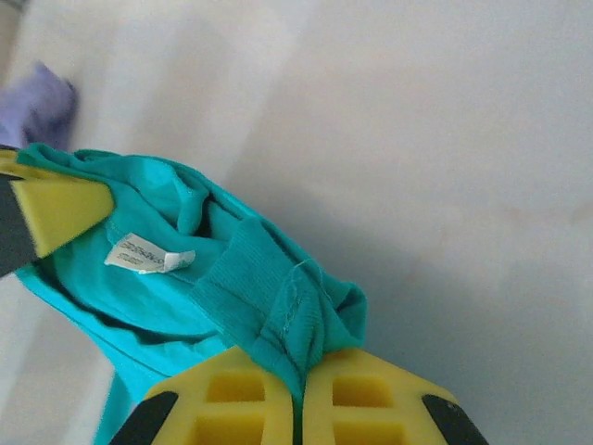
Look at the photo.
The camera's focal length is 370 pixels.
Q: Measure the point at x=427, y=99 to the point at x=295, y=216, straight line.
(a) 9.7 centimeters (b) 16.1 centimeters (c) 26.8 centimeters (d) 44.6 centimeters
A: (a) 9.7 centimeters
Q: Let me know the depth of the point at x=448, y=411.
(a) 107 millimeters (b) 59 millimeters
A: (b) 59 millimeters
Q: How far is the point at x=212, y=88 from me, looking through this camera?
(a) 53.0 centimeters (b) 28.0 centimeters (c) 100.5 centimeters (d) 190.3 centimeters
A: (b) 28.0 centimeters
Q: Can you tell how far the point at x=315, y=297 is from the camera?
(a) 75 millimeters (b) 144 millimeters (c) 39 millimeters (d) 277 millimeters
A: (a) 75 millimeters
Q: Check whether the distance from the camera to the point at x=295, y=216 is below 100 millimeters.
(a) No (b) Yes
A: (a) No
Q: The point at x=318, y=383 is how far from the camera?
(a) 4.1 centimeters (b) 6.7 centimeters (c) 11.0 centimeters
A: (b) 6.7 centimeters
